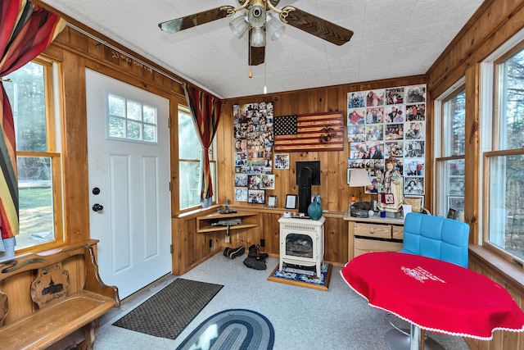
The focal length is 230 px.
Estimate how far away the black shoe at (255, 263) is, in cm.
322.9
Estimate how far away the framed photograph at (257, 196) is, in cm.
381.6
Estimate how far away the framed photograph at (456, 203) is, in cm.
241.2
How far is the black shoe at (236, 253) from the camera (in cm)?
360.4
